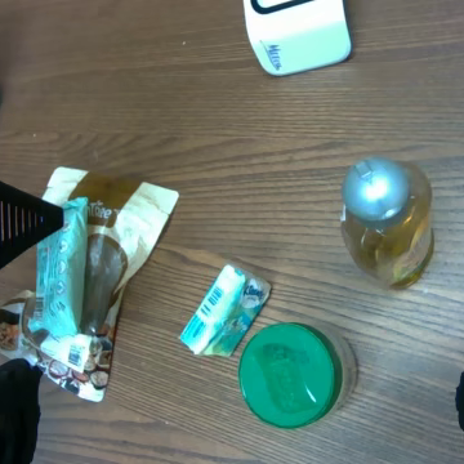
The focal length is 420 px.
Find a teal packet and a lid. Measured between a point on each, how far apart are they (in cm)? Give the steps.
Teal packet: at (235, 298), depth ≈ 32.9 cm
Lid: at (375, 182), depth ≈ 19.1 cm
Difference in the image plane ≈ 10.4 cm
Depth difference = 32.9 - 19.1 = 13.8 cm
Total distance = √(difference in the image plane² + depth difference²) = √(10.4² + 13.8²) = 17.3 cm
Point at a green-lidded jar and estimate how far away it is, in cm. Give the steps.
Location: (298, 365)
Edge pixels: (297, 324), (297, 427)
Size in the image = 427 - 324 = 103 px
Real size ≈ 6.3 cm
Distance from the camera = focal length · real size / size in the image = 420 · 6.3 / 103 = 25.7 cm
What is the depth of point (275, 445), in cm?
34.0
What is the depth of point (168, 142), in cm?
46.2
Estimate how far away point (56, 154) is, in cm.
52.9
